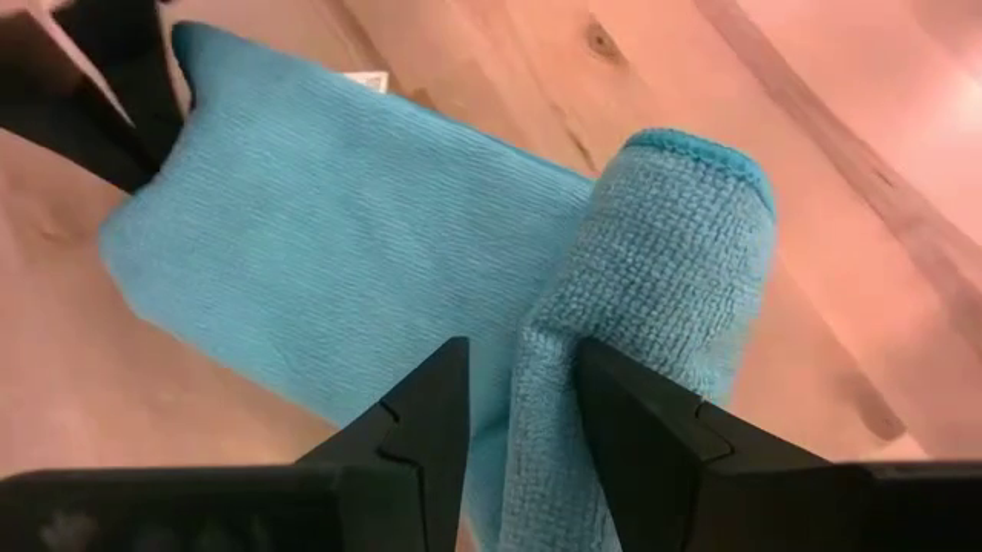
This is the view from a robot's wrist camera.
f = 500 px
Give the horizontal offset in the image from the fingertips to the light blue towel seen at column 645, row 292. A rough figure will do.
Right by 2 cm
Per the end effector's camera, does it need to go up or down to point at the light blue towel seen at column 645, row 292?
Up
